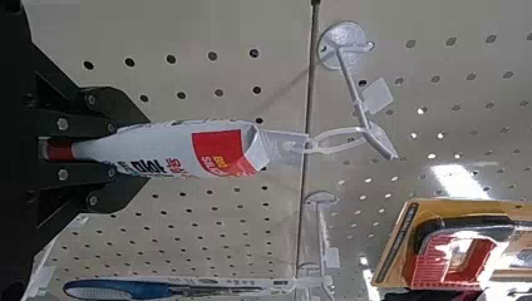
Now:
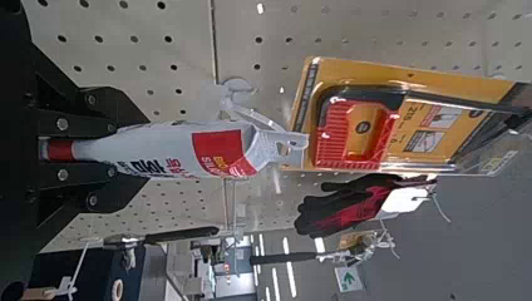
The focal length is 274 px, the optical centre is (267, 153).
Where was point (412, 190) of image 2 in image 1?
[508, 285]
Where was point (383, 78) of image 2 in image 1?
[487, 211]
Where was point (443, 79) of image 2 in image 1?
out of view
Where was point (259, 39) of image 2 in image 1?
[346, 162]
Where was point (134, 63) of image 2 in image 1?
[231, 186]
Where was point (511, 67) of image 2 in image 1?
out of view
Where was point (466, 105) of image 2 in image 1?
out of view
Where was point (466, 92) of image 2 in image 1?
out of view
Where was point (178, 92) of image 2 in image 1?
[266, 204]
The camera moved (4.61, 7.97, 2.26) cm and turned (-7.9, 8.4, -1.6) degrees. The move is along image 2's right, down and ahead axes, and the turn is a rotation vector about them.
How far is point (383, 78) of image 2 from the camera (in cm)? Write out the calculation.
Same point in image 1: (487, 211)
Lens distortion: small
Corrected for the turn = (487, 211) rotated by (7.9, -8.4, 1.6) degrees = (423, 174)
Disparity in y = 174 − 78 = 96 px
Pixels from centre = 174 − 153 = 21 px
Depth = (focal length × move down − pixels from centre × move ahead) ÷ disparity = (274 × 7.97 − 21 × 2.26) ÷ 96 = (2183.78 − 47.46) ÷ 96 = 2136.32 ÷ 96 = 22.3 cm
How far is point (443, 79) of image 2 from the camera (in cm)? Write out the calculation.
Same point in image 1: out of view, so can't triangulate
Depth ≈ 22.5 cm
